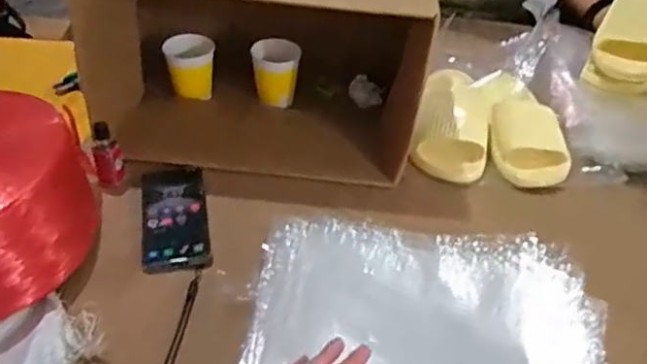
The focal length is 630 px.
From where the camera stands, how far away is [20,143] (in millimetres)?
621

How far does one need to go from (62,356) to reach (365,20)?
2.005 ft

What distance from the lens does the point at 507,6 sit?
1.362 metres

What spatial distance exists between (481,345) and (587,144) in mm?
391

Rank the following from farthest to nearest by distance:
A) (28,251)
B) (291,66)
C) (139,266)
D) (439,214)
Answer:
(291,66) → (439,214) → (139,266) → (28,251)

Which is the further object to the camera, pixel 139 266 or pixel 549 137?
pixel 549 137

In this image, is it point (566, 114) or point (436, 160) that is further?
point (566, 114)

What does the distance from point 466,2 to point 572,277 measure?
79.0 centimetres

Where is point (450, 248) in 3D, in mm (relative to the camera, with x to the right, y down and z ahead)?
(142, 75, 697)

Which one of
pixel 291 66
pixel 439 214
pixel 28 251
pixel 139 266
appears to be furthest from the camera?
pixel 291 66

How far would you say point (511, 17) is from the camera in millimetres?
1386

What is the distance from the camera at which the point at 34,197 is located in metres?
0.601

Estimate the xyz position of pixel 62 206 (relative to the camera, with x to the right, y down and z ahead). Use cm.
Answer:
(-26.9, 2.6, 64.5)

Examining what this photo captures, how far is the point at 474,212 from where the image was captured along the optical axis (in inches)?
31.30

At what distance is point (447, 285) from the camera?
661 millimetres

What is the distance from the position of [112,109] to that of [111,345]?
0.332m

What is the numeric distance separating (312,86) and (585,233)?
43.7 cm

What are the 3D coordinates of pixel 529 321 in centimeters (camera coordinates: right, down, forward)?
(20.7, 14.1, 62.8)

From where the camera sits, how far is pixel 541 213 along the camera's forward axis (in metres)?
0.814

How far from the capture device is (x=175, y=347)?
61.1cm

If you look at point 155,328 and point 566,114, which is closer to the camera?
point 155,328

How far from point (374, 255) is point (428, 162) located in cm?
21.6

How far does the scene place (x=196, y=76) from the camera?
0.908m
